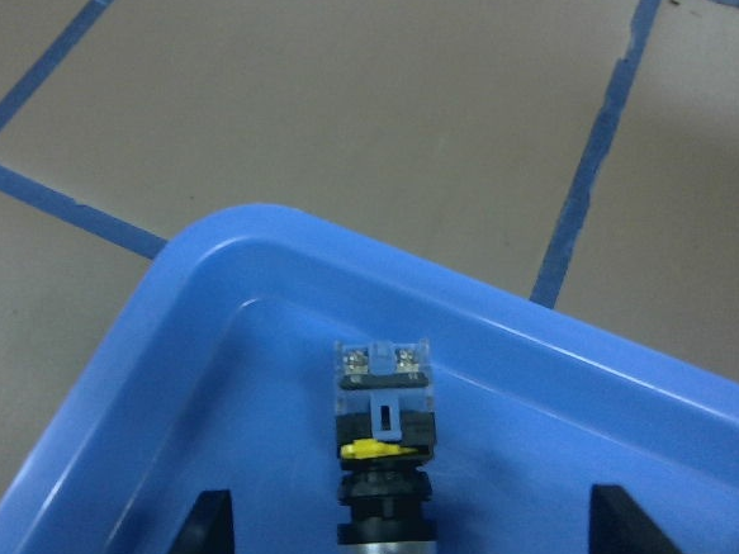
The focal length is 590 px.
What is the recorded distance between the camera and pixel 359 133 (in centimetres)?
25.6

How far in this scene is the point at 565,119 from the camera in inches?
10.52

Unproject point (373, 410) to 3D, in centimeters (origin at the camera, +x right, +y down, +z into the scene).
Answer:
(0.1, 3.9, 16.9)

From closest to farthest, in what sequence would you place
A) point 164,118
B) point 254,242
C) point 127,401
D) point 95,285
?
point 127,401 < point 254,242 < point 95,285 < point 164,118

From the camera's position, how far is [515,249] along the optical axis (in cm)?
23.8

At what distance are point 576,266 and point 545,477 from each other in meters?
0.085

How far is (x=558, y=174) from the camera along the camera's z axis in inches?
10.04

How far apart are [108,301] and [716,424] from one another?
0.210 m

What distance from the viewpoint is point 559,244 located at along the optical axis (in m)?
0.241

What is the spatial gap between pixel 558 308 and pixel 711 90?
5.66 inches

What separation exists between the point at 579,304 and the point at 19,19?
10.93 inches

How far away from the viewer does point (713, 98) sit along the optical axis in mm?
279

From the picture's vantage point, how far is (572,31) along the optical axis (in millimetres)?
290

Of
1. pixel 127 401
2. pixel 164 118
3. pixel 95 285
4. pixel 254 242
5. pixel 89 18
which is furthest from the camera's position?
pixel 89 18

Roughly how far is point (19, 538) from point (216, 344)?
82mm

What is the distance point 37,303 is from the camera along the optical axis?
0.214m

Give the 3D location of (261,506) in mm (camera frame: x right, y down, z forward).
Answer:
(-35, 75, 191)

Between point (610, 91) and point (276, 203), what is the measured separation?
0.535 ft

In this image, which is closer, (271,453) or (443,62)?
(271,453)

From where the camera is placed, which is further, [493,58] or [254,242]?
[493,58]

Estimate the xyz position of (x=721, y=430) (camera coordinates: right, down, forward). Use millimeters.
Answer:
(110, 48, 183)

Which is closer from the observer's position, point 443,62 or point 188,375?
point 188,375

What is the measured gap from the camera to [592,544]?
5.66 inches
